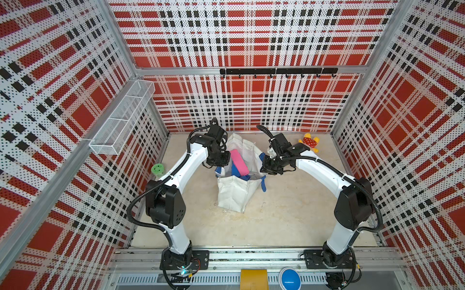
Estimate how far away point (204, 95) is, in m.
1.052
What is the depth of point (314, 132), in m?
1.271
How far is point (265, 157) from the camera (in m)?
0.777
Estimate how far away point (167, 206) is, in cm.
46.8
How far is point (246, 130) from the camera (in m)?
1.281
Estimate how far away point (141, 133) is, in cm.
99.0
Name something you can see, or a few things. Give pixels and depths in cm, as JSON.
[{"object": "black hook rail", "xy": [282, 72], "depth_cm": 92.6}]
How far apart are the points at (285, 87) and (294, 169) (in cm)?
54.3
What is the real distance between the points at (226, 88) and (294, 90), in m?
0.395
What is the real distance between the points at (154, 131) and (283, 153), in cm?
88.3
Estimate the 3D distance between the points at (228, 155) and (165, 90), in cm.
58.5
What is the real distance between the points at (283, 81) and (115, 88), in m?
0.831
